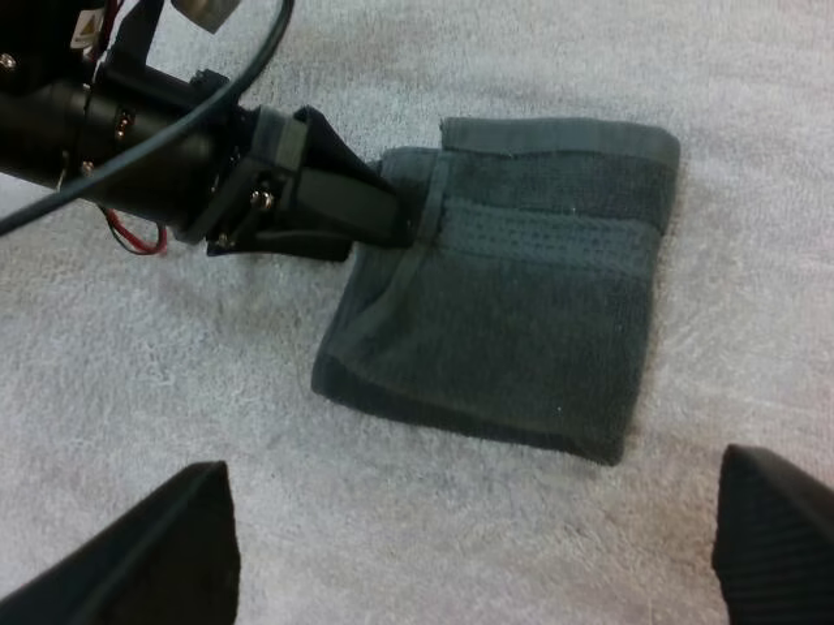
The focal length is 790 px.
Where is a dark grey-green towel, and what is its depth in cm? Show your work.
Position in the image: (502, 328)
Opposite edges: (465, 432), (529, 120)
Apparent size = √((529 − 465)² + (432 − 120)²) = 318 px
Physical size ≈ 16.2 cm
Distance from the camera = focal length × physical size / apparent size = 790 × 16.2 / 318 = 40.2 cm
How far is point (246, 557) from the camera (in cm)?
39.9
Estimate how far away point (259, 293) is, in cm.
43.8
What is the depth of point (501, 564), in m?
0.365
